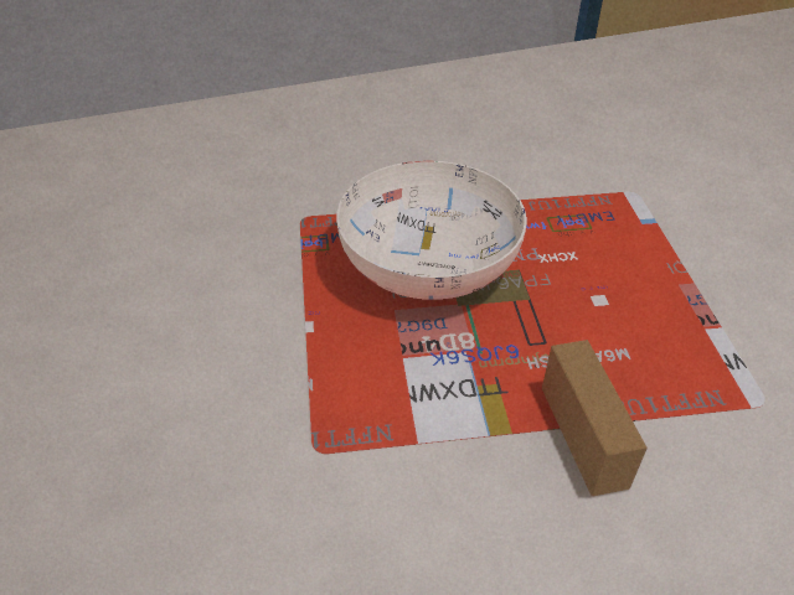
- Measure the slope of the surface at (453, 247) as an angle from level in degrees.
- roughly 2 degrees
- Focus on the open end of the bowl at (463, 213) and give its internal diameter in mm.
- roughly 166 mm
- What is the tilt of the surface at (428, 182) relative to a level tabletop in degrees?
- roughly 69 degrees
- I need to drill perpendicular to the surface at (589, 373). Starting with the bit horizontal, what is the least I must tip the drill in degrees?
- roughly 90 degrees
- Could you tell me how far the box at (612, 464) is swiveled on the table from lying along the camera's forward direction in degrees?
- roughly 12 degrees
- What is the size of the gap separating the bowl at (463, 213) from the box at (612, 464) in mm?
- roughly 88 mm
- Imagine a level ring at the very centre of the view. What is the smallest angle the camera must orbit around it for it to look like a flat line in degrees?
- roughly 44 degrees
